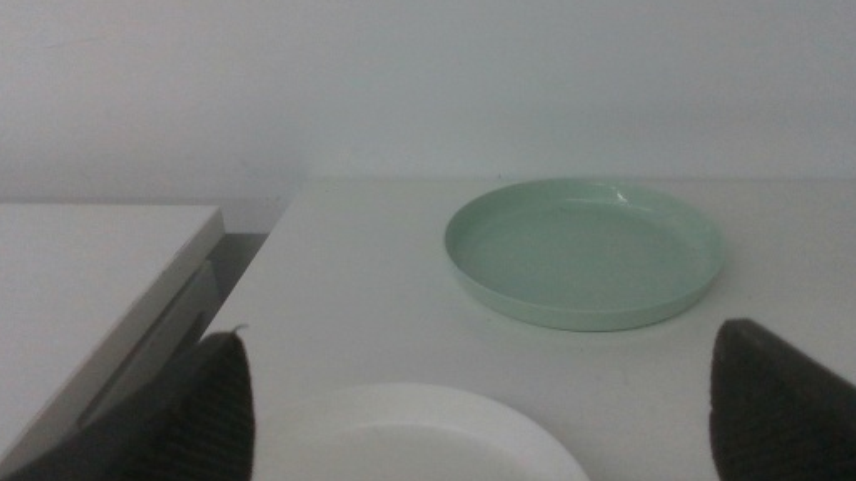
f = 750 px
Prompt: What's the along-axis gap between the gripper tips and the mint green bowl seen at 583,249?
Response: 39.8 cm

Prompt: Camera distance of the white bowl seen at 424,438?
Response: 37.7 cm

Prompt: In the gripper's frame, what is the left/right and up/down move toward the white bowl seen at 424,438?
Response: left 2.0 cm and down 17.9 cm

